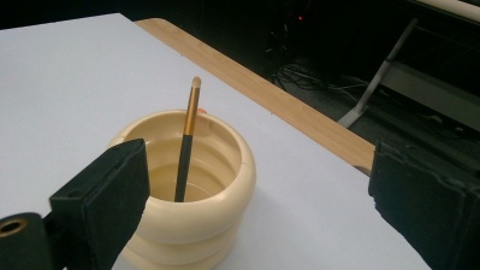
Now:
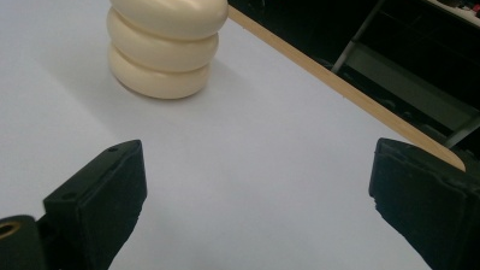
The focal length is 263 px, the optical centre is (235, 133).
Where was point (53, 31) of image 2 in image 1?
[56, 183]
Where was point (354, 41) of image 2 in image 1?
[388, 61]
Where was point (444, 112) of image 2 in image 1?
out of view
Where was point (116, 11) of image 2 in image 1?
hidden
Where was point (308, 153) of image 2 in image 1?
out of view
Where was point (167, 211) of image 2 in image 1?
out of view
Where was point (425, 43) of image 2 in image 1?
[474, 56]
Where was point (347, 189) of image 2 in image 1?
out of view
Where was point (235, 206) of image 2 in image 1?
out of view
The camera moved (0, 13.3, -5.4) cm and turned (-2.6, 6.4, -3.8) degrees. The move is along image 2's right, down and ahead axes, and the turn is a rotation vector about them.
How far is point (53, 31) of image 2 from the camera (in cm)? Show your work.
Same point in image 1: (56, 183)
Lens distortion: small
Corrected for the turn = (56, 183) rotated by (2.6, -6.4, 3.8) degrees = (8, 161)
Parallax in y = 161 - 31 = 130 px
Pixels from centre = 161 - 133 = 28 px
Depth = (focal length × move down - pixels from centre × move ahead) / parallax = (263 × 13.3 - 28 × (-5.4)) / 130 = (3497.9 - (-151.2)) / 130 = 3649.1 / 130 = 28.1 cm
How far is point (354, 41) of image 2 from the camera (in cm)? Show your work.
Same point in image 1: (388, 61)
Lens distortion: small
Corrected for the turn = (388, 61) rotated by (2.6, -6.4, 3.8) degrees = (357, 61)
Parallax in y = 61 - 41 = 20 px
Pixels from centre = 61 - 133 = -72 px
Depth = (focal length × move down - pixels from centre × move ahead) / parallax = (263 × 13.3 - (-72) × (-5.4)) / 20 = (3497.9 - 388.8) / 20 = 3109.1 / 20 = 155.5 cm
